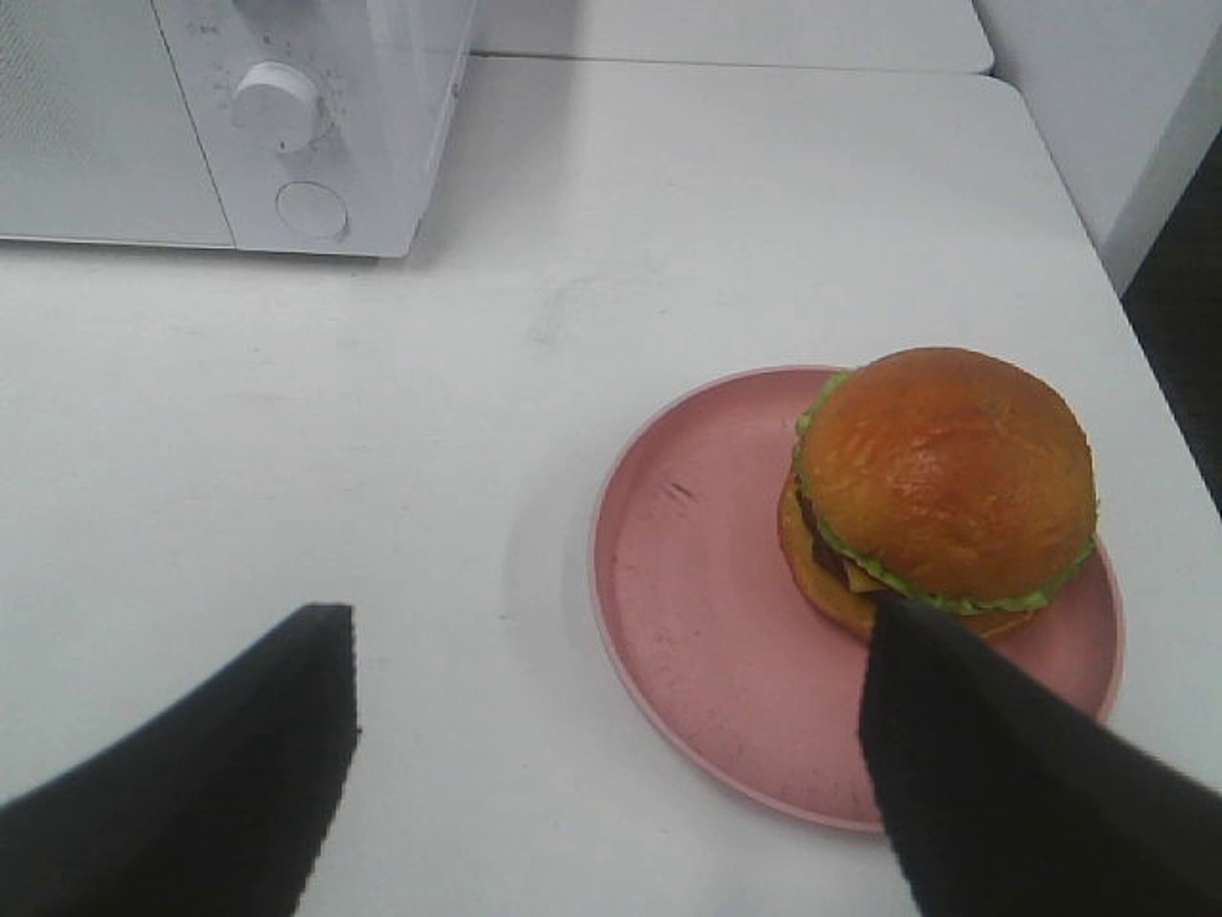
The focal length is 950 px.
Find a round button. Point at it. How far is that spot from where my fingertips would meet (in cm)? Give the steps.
Where the fingertips would meet: pixel (612, 668), depth ~ 12.0 cm
Round button: pixel (312, 209), depth ~ 49.7 cm
Forward = object depth - fingertip depth = 49.7 - 12.0 = 37.7 cm
Right of the fingertips ~ -15.5 cm
Down from the fingertips ~ -14.1 cm
Total distance = sqrt(forward**2 + right**2 + down**2) = sqrt(37.7**2 + (-15.5)**2 + (-14.1)**2) = 43.1 cm
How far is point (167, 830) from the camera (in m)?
0.07
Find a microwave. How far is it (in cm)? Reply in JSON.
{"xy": [249, 125], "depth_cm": 44.1}
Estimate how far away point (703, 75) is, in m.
0.68
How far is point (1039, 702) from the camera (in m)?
0.09
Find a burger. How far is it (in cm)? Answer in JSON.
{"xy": [940, 486], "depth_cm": 31.9}
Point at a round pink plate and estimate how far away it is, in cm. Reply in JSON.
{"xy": [745, 677], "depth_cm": 37.5}
